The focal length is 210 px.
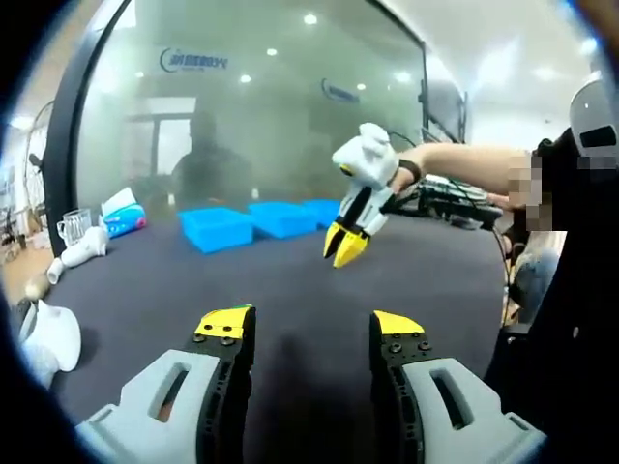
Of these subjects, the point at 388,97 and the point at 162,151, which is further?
the point at 388,97

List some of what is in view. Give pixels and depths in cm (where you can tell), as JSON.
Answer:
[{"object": "blue tissue packet", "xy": [121, 215]}, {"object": "glass wall", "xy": [252, 106]}, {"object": "glass cup", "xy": [70, 227]}, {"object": "bins", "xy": [215, 228], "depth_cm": 33.5}]

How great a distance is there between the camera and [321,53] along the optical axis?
66.5 centimetres

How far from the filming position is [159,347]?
123 mm

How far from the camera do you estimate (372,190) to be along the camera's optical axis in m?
0.30

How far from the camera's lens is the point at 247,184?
2.114 feet

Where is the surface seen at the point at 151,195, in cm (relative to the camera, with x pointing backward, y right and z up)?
(-45.7, -48.7, 9.2)

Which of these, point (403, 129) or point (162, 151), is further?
point (403, 129)

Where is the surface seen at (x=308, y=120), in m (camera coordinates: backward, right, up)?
(-0.722, -0.031, 0.414)

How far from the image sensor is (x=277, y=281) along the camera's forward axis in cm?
27.8

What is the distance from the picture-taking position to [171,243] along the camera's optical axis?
1.311 feet

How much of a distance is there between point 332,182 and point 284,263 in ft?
1.92

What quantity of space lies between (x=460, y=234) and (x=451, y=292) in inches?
16.17

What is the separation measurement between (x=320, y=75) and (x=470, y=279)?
2.886 feet

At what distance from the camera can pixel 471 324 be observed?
16.2 cm

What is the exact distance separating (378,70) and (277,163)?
33.68 inches

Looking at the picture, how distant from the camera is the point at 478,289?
0.23 metres

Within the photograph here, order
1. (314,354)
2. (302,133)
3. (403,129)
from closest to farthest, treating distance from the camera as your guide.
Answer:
(314,354)
(302,133)
(403,129)
